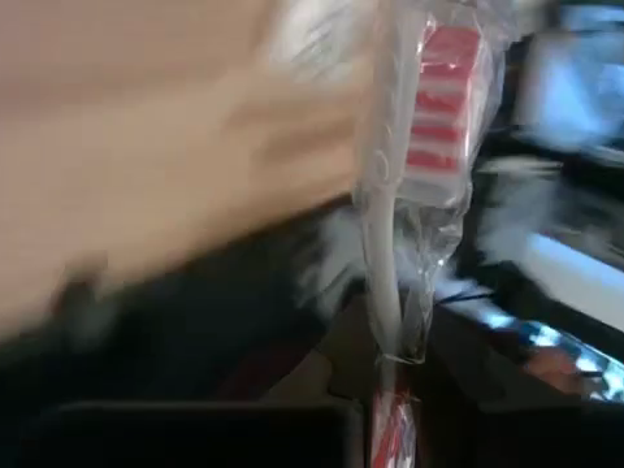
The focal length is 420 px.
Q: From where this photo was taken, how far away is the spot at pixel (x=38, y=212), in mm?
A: 275mm
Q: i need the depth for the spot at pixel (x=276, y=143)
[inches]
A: 15.2in
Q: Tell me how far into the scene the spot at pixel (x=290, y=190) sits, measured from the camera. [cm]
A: 42.3cm
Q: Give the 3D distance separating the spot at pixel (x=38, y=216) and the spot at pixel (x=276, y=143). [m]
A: 0.188m
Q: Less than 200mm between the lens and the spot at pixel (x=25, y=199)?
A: no
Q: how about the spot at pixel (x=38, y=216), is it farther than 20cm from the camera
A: yes
